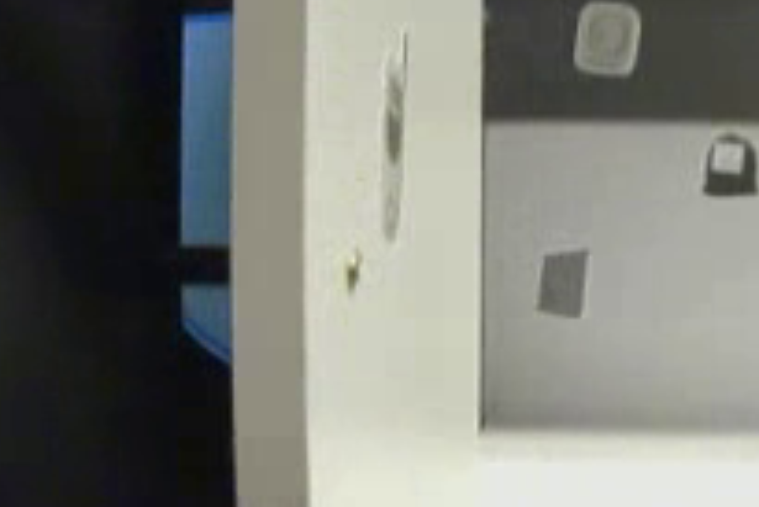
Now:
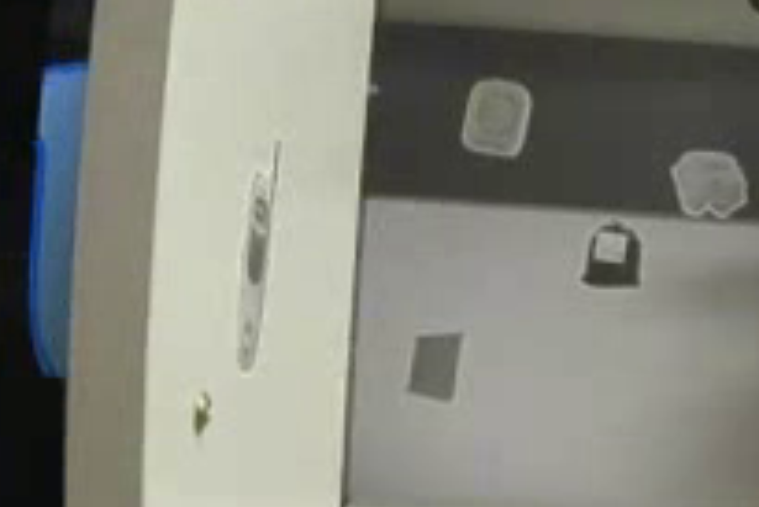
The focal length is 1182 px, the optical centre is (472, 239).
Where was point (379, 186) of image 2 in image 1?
[499, 112]
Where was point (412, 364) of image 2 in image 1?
[541, 283]
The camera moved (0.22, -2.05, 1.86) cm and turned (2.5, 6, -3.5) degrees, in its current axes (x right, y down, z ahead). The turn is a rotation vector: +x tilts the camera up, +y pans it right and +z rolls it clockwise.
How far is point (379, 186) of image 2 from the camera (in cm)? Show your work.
Same point in image 1: (499, 112)
Lens distortion: too large to triangulate
Depth by eye ≈ 70.4 cm
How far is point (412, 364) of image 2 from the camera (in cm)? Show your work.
Same point in image 1: (541, 283)
Lens distortion: too large to triangulate
Depth by eye ≈ 70.9 cm
